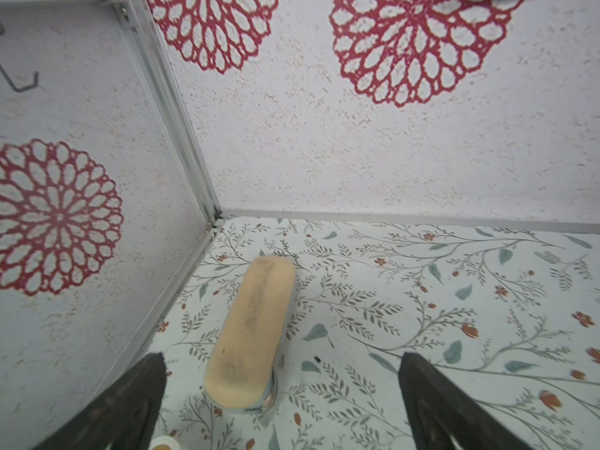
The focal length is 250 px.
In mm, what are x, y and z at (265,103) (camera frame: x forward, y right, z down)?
(388, -56, -177)

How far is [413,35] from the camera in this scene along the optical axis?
30.8cm

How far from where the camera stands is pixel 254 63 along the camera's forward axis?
1.166 ft

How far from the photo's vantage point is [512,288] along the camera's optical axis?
31.2 centimetres

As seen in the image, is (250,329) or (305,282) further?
(305,282)

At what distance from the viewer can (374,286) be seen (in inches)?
13.47

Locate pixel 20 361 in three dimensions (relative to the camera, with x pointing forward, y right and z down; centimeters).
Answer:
(25.4, -30.1, 13.8)

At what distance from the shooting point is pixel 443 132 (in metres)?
0.37

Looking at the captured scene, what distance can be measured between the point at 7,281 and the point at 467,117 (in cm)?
57.2

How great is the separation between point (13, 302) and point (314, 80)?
43.2 cm

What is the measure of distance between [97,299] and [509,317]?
0.51 metres

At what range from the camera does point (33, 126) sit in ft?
0.86

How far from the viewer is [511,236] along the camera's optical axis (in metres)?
0.37

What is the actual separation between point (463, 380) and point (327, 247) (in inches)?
8.68

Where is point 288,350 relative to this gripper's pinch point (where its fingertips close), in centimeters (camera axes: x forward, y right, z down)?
(20.2, -0.9, 8.9)

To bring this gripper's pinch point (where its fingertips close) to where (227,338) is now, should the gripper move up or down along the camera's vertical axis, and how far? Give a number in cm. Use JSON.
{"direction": "down", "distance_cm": 6.8}

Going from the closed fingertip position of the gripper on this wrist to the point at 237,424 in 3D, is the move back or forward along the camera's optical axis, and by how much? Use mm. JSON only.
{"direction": "forward", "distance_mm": 155}

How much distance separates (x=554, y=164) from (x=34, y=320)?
68.1 centimetres

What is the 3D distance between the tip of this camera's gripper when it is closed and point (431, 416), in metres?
0.05

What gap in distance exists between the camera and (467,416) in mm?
72

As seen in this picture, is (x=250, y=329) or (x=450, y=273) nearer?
(x=250, y=329)

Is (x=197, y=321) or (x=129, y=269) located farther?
(x=129, y=269)

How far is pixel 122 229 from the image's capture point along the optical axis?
1.204 feet

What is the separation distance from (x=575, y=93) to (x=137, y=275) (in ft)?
2.07

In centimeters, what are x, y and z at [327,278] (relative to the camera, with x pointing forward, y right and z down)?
(36.3, 3.7, 7.2)
